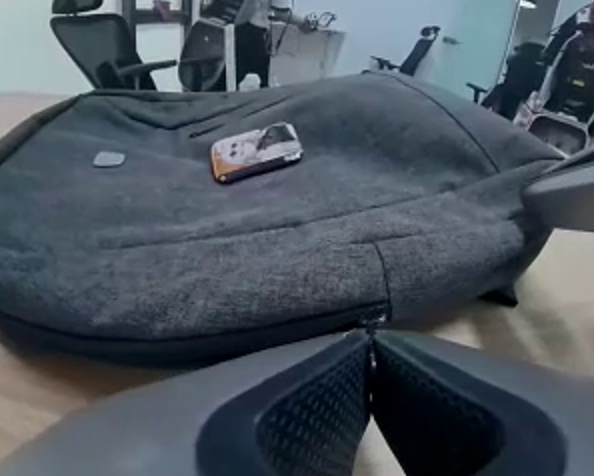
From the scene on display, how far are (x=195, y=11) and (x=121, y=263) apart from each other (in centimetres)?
298.1

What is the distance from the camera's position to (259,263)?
132 mm

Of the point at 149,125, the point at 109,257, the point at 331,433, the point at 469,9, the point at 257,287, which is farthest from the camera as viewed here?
the point at 469,9

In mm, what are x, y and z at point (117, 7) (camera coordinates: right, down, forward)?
(-1197, -1350, 1470)

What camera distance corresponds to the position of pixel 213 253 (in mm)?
148

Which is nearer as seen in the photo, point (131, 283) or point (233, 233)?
point (131, 283)

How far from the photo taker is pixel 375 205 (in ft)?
0.57

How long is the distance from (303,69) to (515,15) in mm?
2644

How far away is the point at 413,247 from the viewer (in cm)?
13.1

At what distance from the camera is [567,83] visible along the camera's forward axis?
94.8 centimetres

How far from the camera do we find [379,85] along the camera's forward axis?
0.783 feet

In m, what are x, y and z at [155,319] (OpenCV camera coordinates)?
(-0.053, 0.031, 0.113)

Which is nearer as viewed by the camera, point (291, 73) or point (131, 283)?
point (131, 283)

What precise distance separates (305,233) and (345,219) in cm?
2.4

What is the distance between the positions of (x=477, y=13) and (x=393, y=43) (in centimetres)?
108.0

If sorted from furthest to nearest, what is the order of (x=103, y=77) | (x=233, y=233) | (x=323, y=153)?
(x=103, y=77)
(x=323, y=153)
(x=233, y=233)

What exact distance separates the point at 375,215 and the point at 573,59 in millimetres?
1599

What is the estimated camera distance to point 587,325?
0.15m

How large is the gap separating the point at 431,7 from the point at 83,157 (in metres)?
3.70

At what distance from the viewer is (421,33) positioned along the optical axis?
2661mm

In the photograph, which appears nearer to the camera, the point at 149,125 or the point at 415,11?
the point at 149,125

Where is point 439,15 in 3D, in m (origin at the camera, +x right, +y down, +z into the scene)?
(1.494, -2.460, 2.518)

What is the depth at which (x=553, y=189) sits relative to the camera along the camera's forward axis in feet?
0.36
